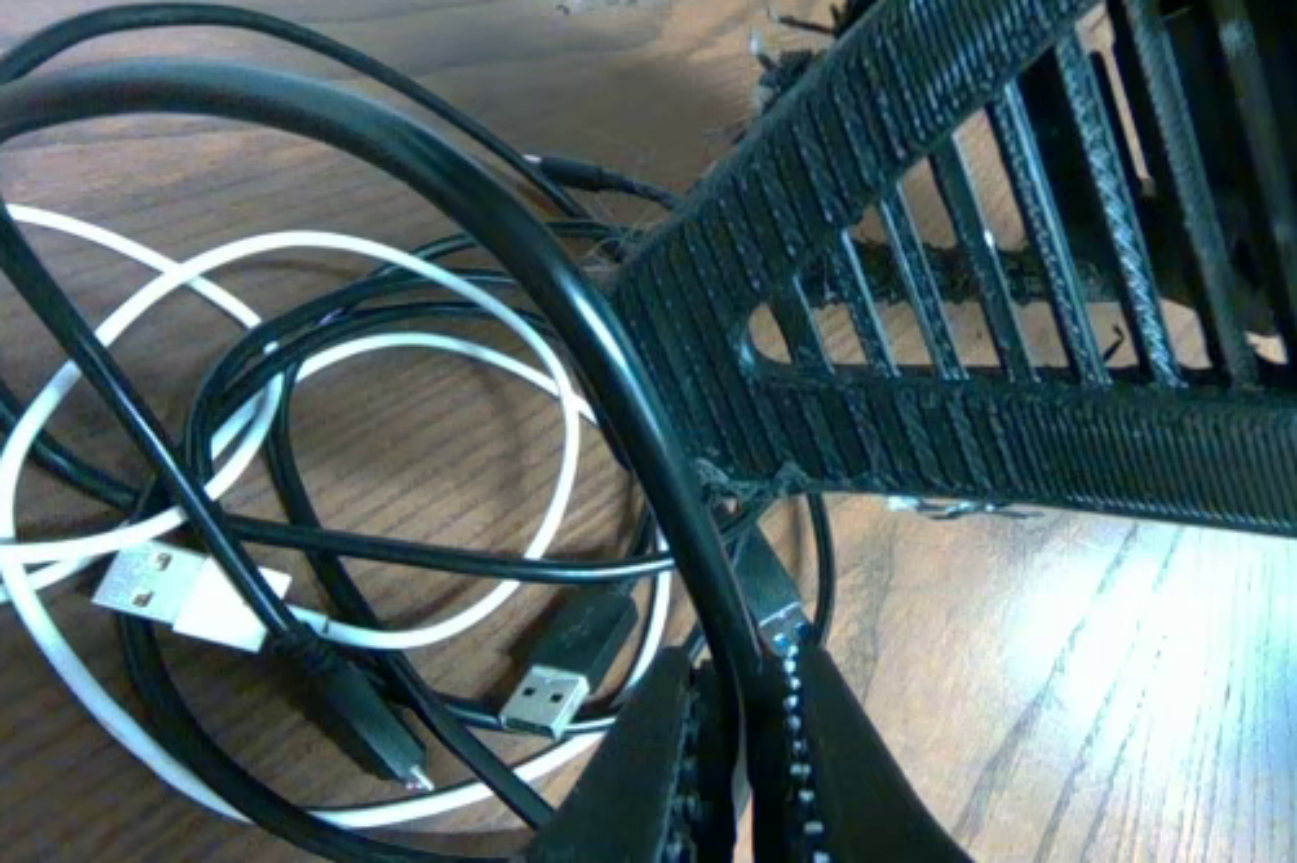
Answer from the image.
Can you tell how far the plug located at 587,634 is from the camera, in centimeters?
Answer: 17.3 cm.
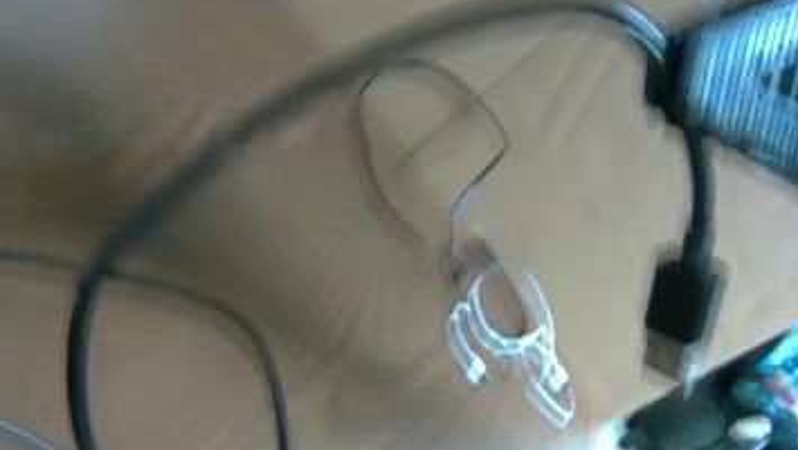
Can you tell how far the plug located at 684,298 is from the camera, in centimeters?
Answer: 15.9 cm.
